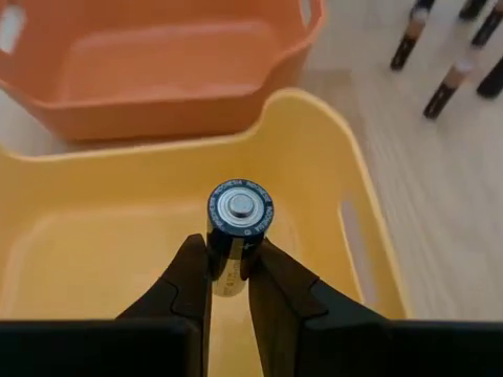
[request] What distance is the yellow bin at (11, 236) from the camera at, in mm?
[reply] 206 mm
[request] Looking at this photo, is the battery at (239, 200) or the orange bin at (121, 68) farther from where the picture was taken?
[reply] the orange bin
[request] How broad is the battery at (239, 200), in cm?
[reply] 1.3 cm
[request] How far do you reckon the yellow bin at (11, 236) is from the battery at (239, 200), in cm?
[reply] 18.1 cm
